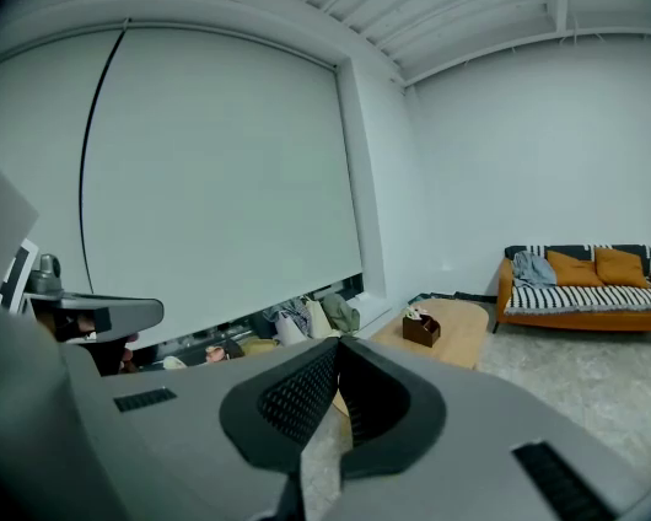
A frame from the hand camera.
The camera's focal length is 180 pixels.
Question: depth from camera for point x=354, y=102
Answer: approx. 1196 mm

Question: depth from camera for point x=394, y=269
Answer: approx. 1527 mm

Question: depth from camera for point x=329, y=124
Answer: approx. 1253 mm

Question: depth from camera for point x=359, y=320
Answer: approx. 1164 mm

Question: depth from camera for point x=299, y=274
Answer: approx. 1216 mm

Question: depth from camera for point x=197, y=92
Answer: approx. 690 mm

